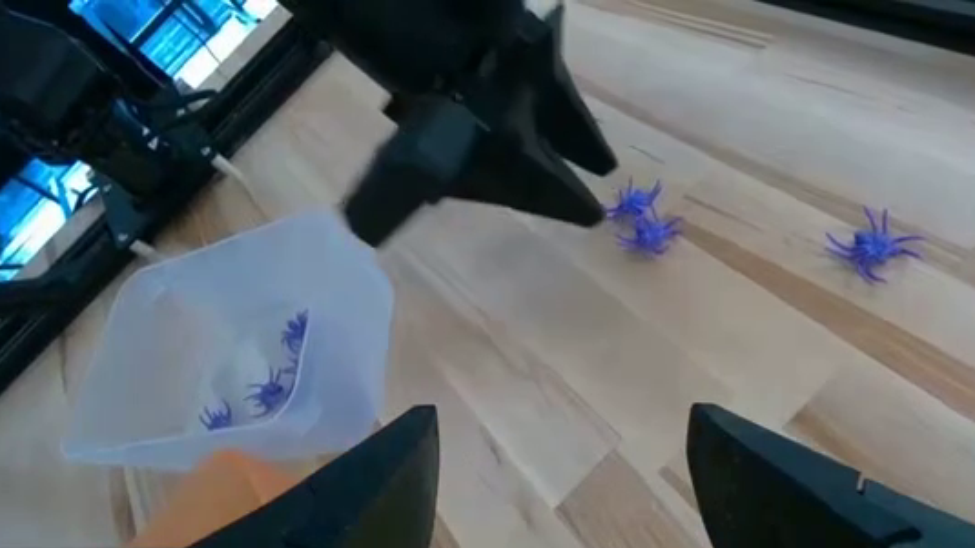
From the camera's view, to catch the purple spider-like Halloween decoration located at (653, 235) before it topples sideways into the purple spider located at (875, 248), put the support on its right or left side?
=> right
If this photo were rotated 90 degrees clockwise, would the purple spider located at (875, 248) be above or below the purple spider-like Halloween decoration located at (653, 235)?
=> below
